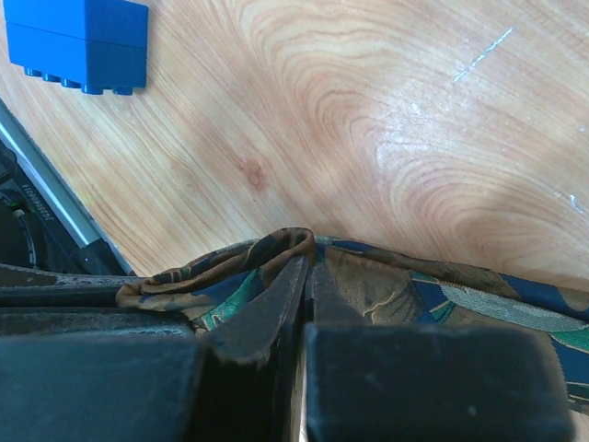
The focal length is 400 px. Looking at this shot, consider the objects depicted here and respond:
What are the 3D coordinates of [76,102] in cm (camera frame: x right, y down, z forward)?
(-12.9, -7.1, 24.3)

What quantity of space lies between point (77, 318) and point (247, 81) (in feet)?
0.37

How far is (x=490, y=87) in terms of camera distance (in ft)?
0.40

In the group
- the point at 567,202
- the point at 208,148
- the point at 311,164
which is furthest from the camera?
the point at 208,148

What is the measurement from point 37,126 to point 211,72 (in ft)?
0.53

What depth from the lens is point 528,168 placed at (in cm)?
12.2

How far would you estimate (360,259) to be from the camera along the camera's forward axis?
0.514 ft

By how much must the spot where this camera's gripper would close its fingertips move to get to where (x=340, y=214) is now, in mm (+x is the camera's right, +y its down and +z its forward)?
(14, -20, 14)

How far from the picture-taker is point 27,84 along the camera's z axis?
0.27 meters

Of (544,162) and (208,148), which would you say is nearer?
(544,162)

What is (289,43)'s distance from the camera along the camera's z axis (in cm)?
15.8

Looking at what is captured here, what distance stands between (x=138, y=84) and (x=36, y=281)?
119mm

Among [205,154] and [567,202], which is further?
[205,154]

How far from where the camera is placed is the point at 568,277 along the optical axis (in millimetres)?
123

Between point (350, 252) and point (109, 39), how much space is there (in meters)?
0.14

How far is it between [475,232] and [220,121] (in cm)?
12.2

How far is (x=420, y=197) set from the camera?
0.14 m

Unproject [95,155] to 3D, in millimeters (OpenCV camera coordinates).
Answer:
(-120, -40, 246)

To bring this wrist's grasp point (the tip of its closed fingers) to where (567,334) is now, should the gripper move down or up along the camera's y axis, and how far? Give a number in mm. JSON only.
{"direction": "down", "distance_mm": 18}

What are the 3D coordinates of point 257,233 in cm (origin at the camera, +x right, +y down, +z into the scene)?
(-1.7, 0.6, 19.1)

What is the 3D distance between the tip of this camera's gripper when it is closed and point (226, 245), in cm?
6.8

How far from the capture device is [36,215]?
0.28 meters

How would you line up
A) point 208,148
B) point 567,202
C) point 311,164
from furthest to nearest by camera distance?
point 208,148 > point 311,164 > point 567,202

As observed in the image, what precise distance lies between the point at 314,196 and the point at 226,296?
58mm

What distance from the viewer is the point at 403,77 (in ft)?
0.45

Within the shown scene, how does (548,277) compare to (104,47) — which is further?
(104,47)

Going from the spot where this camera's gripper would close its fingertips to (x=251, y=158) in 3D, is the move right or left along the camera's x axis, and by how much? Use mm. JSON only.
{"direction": "left", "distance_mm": 24}
